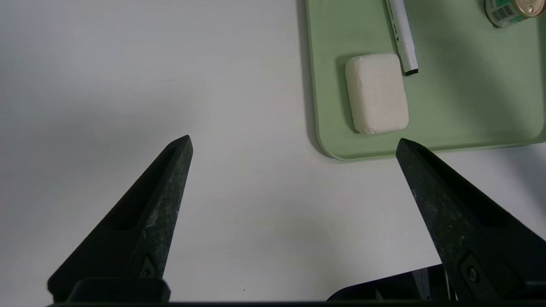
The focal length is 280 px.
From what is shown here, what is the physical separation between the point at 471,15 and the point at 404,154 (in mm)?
381

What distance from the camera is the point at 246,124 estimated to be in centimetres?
28.3

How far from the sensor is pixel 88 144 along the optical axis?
243 millimetres

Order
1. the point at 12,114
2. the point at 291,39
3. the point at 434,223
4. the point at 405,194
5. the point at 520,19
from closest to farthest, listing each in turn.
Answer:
the point at 434,223, the point at 12,114, the point at 291,39, the point at 405,194, the point at 520,19

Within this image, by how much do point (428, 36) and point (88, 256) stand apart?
41.2 centimetres

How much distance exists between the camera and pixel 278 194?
29.0cm

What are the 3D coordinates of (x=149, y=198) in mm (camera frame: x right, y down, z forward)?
(-37, 13, 84)

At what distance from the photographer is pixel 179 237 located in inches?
10.30

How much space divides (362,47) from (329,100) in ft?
0.261

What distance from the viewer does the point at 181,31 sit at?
26.8cm

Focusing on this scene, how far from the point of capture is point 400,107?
11.80 inches

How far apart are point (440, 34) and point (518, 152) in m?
0.206

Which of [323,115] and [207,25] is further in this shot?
[323,115]

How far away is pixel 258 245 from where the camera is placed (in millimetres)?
282

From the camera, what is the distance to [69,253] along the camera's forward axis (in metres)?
0.236

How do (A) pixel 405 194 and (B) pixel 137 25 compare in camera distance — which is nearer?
(B) pixel 137 25

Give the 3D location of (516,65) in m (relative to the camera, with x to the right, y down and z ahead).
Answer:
(0.350, -0.128, 0.390)

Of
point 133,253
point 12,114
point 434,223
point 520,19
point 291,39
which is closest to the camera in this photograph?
point 133,253

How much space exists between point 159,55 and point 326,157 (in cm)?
19.9

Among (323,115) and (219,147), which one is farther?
(323,115)

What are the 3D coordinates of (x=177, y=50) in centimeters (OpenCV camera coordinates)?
(-9.2, -10.2, 26.6)

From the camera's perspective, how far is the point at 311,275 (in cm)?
29.7
